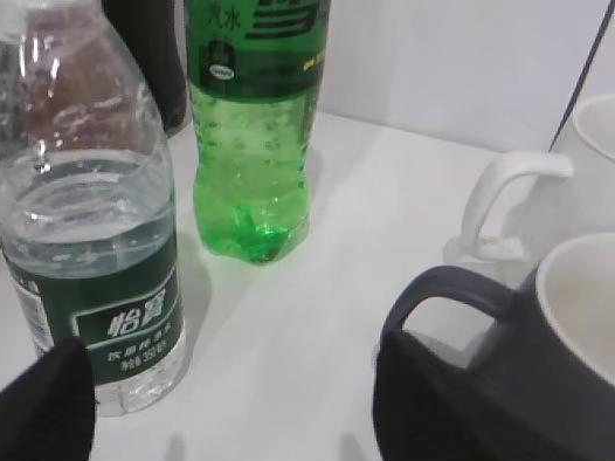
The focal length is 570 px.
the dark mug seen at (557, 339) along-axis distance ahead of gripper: 2.4cm
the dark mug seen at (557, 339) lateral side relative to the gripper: right
